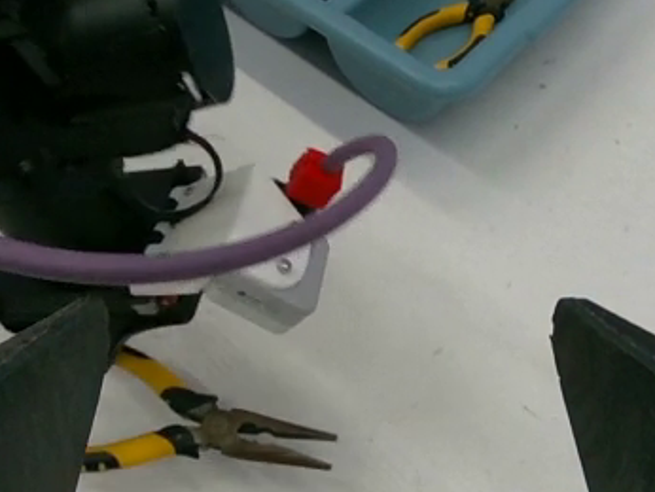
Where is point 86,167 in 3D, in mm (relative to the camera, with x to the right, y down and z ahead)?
(-92, -30, 283)

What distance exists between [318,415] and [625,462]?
12.90 inches

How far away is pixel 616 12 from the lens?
23.34 inches

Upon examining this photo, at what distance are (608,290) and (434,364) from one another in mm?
124

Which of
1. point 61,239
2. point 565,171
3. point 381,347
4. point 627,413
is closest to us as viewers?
point 627,413

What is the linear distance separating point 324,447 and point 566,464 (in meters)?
0.14

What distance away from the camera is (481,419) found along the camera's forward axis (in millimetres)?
431

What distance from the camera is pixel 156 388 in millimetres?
402

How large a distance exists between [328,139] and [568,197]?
17.2 centimetres

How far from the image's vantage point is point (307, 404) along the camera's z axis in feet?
1.43

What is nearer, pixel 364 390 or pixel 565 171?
pixel 364 390

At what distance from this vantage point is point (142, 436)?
39.2 centimetres

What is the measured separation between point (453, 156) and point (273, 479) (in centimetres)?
24.9

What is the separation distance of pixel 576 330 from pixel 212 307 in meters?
0.35

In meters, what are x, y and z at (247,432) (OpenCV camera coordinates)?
(-0.044, 0.101, 0.412)

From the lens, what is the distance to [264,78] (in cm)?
55.8

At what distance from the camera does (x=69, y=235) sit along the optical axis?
297 millimetres

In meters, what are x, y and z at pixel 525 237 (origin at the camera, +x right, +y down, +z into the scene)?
(0.130, -0.006, 0.490)

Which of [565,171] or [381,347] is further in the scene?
[565,171]

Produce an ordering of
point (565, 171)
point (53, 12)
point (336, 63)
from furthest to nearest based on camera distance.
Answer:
point (336, 63) > point (565, 171) > point (53, 12)

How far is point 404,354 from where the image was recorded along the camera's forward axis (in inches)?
17.72

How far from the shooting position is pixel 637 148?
0.53m

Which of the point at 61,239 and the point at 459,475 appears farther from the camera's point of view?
the point at 459,475
